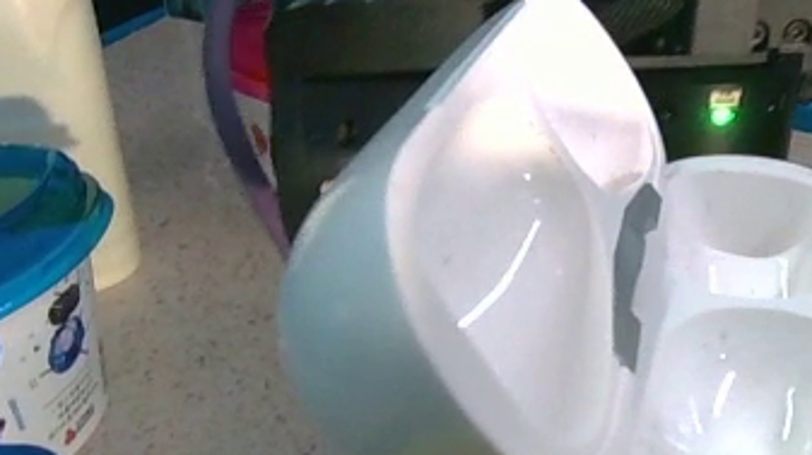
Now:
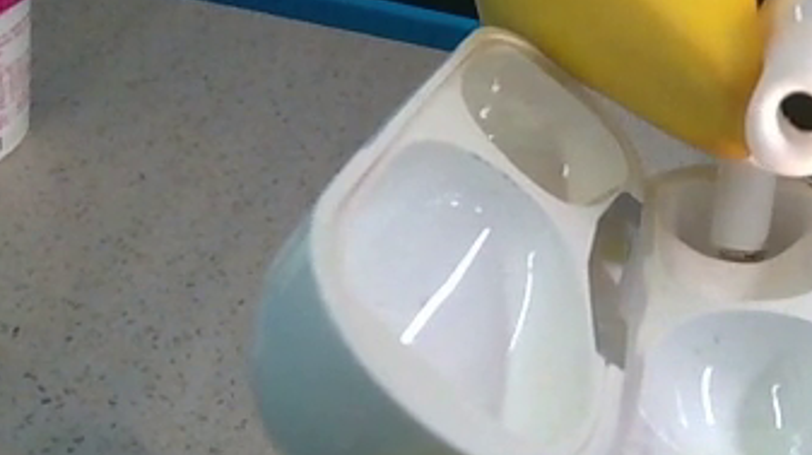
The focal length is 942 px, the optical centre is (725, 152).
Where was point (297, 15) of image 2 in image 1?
hidden
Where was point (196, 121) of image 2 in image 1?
hidden
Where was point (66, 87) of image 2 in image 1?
hidden
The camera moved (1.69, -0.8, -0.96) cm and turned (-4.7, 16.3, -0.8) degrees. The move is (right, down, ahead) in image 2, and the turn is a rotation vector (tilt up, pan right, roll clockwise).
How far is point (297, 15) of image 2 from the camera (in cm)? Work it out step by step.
Match in image 1: hidden, so can't triangulate
Depth by eye ≈ 66.8 cm
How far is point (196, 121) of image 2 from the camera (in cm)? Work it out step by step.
Match in image 1: hidden, so can't triangulate
Depth by eye ≈ 52.3 cm
